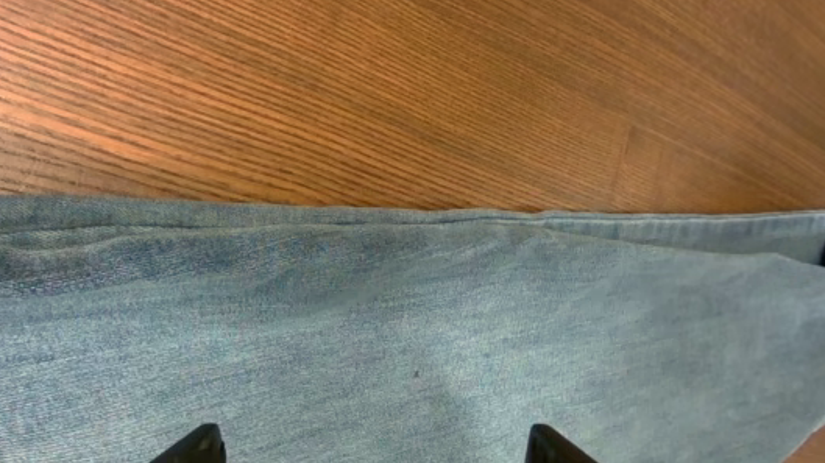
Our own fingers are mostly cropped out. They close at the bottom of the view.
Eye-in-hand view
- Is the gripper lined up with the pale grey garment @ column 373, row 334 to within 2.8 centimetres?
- no
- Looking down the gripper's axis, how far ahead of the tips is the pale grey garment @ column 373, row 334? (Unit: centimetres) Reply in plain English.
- To be level with the pale grey garment @ column 373, row 334, the gripper must still advance 10.4 centimetres.
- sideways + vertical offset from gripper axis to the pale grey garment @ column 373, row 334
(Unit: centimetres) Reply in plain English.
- The alignment correction needed for the pale grey garment @ column 373, row 334 in gripper coordinates is 0.2 centimetres to the left and 4.3 centimetres down.
